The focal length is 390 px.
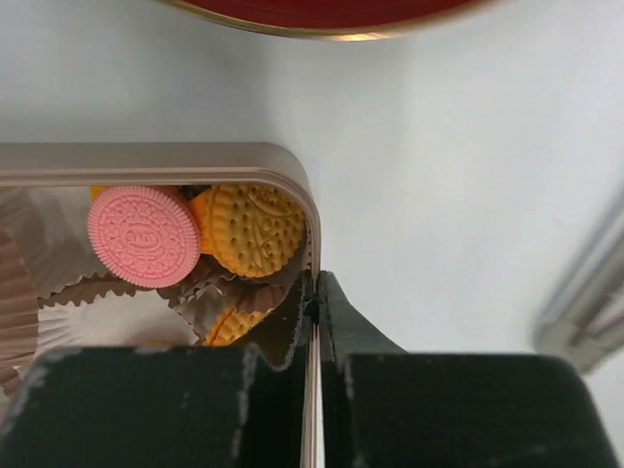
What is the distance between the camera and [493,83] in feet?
0.557

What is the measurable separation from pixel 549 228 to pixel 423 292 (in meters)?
0.073

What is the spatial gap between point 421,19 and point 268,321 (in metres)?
0.116

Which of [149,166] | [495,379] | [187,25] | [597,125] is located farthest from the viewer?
[597,125]

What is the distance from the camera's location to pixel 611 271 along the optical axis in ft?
0.649

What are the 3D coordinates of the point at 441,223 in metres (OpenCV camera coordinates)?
(0.065, -0.005, 0.192)

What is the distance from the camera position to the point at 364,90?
167 mm

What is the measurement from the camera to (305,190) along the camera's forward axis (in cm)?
13.2

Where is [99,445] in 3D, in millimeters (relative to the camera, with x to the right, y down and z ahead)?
(-17, 17, 30)

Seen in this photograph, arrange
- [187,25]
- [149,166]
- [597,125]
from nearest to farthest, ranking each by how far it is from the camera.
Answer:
[149,166], [187,25], [597,125]

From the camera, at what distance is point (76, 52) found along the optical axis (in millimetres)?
153

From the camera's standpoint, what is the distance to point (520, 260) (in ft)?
0.667

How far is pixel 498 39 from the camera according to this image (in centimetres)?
16.3

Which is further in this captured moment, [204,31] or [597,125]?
[597,125]

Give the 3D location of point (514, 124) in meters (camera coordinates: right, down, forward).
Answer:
(0.094, -0.051, 0.177)

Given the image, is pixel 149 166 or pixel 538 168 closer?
pixel 149 166

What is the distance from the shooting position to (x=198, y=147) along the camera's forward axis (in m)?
0.159

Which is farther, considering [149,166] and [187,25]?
[187,25]

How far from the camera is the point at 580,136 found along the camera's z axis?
0.595ft

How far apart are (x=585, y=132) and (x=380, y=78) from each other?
0.104m

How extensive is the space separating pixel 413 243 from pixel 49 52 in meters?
0.176

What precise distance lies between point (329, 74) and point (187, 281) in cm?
10.9
